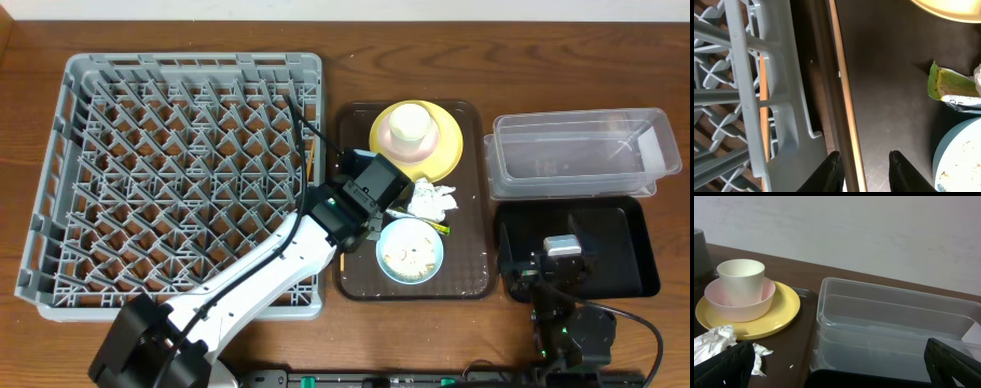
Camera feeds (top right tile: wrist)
finger-to-chopstick at column 844, row 91 gap (millimeters):
111
